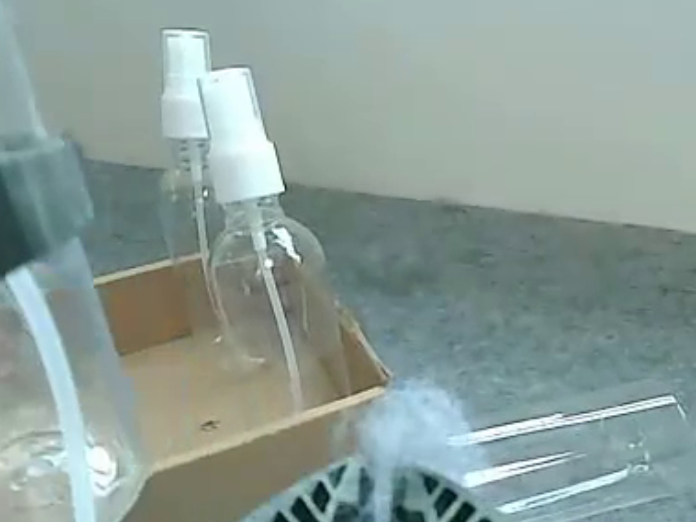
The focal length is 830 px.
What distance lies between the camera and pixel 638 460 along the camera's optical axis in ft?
0.97

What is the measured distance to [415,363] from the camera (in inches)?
14.64

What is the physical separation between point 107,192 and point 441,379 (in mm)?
345

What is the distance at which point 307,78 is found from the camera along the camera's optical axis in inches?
21.18

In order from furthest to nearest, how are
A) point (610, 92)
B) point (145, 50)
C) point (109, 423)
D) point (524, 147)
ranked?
point (145, 50) → point (524, 147) → point (610, 92) → point (109, 423)

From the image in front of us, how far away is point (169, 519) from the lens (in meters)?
0.28

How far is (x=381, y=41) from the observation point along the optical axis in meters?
0.50

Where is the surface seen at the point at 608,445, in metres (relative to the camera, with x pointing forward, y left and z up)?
(0.304, -0.099, -0.070)

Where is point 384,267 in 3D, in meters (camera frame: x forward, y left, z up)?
(0.457, -0.020, -0.004)

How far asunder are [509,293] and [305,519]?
31.2 cm

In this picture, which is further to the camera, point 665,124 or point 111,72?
point 111,72

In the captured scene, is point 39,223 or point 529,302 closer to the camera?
point 39,223

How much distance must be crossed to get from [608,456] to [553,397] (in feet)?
0.14

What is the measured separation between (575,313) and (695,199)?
0.11 metres

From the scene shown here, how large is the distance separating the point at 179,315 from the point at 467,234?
0.563ft

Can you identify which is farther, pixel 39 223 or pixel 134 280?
pixel 134 280

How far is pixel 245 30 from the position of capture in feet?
1.80

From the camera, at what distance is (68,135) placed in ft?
2.23

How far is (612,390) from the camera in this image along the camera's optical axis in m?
0.33

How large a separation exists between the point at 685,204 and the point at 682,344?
0.383 feet

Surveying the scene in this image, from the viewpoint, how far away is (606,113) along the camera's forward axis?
444mm

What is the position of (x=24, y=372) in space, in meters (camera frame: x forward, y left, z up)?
(0.110, 0.041, -0.014)

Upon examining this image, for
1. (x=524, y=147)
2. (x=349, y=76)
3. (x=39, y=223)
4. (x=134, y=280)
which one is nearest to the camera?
(x=39, y=223)
